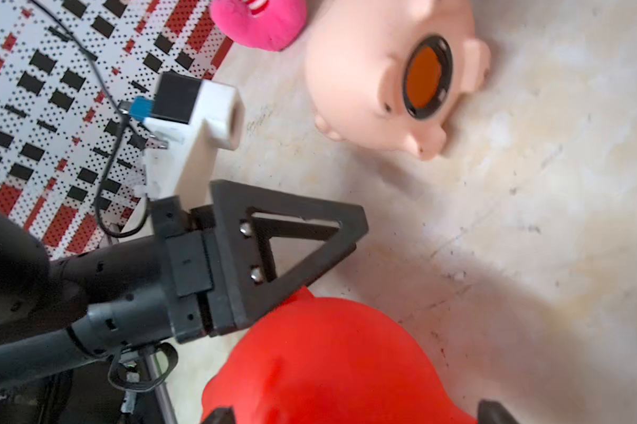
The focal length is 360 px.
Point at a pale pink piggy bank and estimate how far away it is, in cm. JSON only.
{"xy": [396, 51], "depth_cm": 19.1}
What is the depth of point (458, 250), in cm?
22.0
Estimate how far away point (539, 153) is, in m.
0.21
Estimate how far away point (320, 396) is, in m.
0.12
